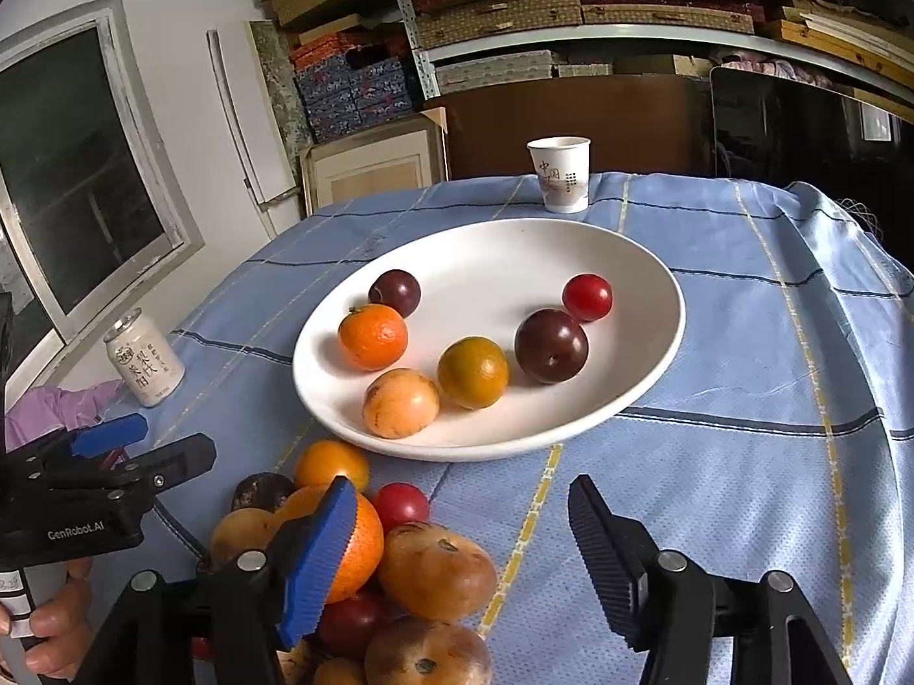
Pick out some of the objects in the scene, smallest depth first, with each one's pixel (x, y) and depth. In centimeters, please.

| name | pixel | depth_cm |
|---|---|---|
| orange fruit | [364, 551] | 12.6 |
| red cherry tomato | [346, 627] | 12.7 |
| brown round fruit | [432, 572] | 12.9 |
| brown round fruit | [241, 530] | 14.5 |
| red cherry tomato | [396, 504] | 16.9 |
| orange fruit | [324, 460] | 18.1 |
| brown round fruit | [399, 403] | 19.5 |
| orange fruit | [473, 373] | 19.8 |
| dark purple plum | [550, 346] | 20.1 |
| orange fruit | [372, 337] | 24.2 |
| red cherry tomato | [588, 297] | 24.2 |
| white beverage can | [142, 356] | 29.4 |
| white oval plate | [484, 278] | 32.9 |
| white paper cup | [561, 164] | 38.6 |
| wooden picture frame | [410, 152] | 121.8 |

